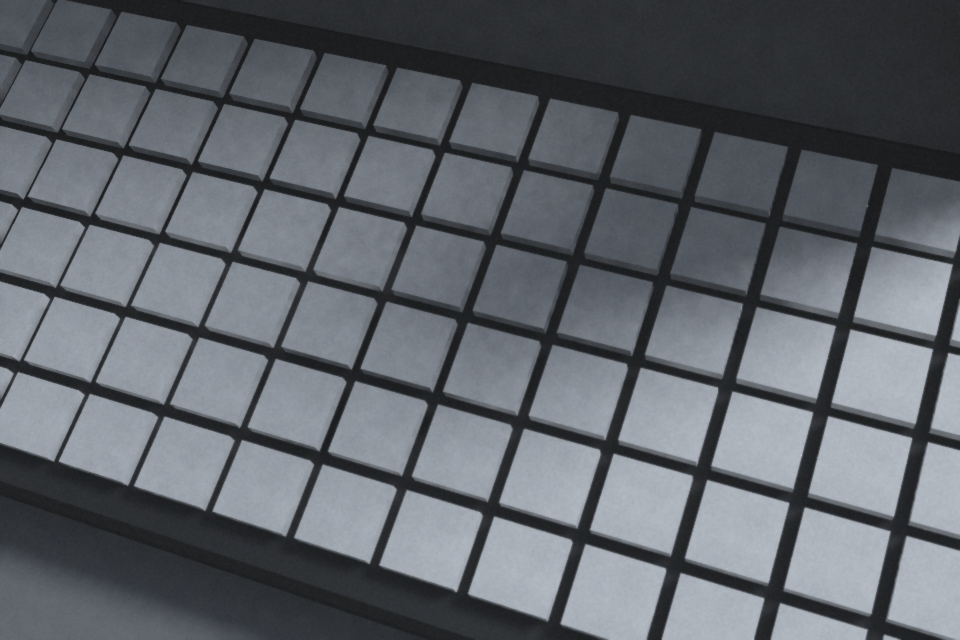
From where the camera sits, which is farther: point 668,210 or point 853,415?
point 668,210

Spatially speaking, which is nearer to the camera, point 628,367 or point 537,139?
point 628,367

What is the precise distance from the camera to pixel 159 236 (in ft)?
0.96

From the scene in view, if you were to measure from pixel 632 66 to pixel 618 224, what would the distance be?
54 millimetres

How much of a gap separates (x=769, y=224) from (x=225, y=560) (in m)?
0.13

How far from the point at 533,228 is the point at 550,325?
22 millimetres

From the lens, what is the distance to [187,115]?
0.986 ft

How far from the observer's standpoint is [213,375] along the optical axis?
0.894ft

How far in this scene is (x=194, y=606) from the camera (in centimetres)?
27.1

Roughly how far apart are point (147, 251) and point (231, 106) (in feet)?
0.13

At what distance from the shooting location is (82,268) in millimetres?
289

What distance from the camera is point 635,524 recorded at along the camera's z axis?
0.802 feet

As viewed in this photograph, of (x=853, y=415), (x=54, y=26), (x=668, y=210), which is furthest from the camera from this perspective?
(x=54, y=26)

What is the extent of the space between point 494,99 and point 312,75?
47 millimetres

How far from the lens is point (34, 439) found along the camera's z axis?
274 mm

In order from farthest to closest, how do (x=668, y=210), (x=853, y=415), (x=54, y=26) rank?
(x=54, y=26) > (x=668, y=210) > (x=853, y=415)

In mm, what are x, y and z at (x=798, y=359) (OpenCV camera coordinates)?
(64, 8, 252)

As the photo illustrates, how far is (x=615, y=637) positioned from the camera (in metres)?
0.24

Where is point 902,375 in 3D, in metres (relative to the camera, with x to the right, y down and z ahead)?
(0.083, 0.011, 0.247)

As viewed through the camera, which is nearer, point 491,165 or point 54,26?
point 491,165

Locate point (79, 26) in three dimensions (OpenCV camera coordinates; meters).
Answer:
(-0.101, -0.074, 0.317)

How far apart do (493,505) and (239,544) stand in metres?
0.05

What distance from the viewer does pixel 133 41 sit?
312 millimetres
